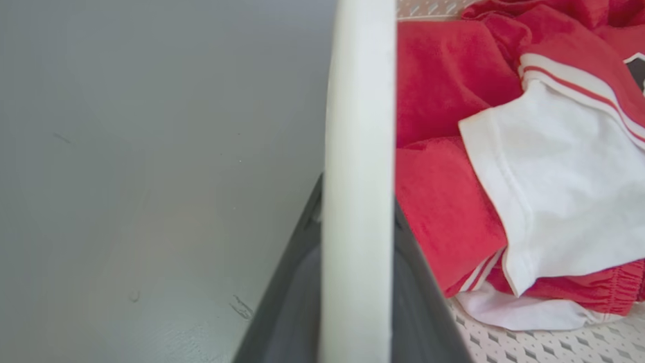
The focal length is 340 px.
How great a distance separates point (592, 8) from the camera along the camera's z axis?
0.17m

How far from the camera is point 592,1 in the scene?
0.17 meters

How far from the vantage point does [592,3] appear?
172 mm

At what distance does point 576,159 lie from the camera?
6.22 inches
